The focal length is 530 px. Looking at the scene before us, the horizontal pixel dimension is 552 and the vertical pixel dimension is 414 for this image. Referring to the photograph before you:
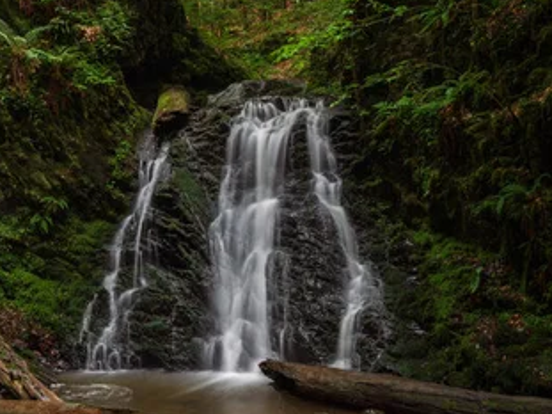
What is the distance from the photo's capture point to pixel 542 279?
679 centimetres

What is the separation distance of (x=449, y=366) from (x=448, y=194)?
2815 millimetres

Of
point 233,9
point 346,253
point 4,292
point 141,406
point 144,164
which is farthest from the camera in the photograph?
point 233,9

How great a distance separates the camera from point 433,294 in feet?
26.5

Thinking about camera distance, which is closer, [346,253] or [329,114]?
[346,253]

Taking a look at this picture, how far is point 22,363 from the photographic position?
6076mm

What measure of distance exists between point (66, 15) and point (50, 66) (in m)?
1.67

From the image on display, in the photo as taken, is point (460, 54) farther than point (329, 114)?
No

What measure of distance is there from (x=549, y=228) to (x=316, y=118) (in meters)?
6.32

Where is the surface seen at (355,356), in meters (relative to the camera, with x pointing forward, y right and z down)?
(8.15, 1.20, 2.26)

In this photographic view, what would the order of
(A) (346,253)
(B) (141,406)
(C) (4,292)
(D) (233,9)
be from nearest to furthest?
(B) (141,406) < (C) (4,292) < (A) (346,253) < (D) (233,9)

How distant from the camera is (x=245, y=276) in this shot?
9.87 meters

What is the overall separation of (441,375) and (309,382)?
1734 mm

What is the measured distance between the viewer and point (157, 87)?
48.7 ft

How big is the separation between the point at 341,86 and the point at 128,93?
17.3 feet

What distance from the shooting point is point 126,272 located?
9825 mm

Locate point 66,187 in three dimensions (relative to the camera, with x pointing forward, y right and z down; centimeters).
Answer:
(1012, -408, -38)

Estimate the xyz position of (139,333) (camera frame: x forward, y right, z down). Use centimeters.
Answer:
(889, -232, 213)

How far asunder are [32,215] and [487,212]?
748 centimetres

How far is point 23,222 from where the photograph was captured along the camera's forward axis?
29.8 feet

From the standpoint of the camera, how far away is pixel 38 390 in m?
5.56

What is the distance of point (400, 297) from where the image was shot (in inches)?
338

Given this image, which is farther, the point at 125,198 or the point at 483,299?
the point at 125,198
